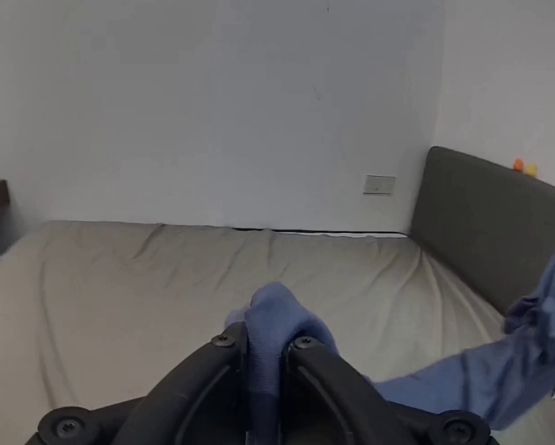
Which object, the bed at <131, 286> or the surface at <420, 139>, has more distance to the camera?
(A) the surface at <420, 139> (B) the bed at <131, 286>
(A) the surface at <420, 139>
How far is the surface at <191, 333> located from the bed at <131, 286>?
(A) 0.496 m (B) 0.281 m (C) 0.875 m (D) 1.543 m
(B) 0.281 m
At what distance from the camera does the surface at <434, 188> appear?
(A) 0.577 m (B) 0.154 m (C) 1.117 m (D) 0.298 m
(C) 1.117 m
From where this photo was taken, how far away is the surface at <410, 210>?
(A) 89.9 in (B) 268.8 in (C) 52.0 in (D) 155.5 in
(C) 52.0 in
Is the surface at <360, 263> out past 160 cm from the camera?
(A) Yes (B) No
(B) No
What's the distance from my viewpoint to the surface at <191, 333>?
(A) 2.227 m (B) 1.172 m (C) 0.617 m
(C) 0.617 m
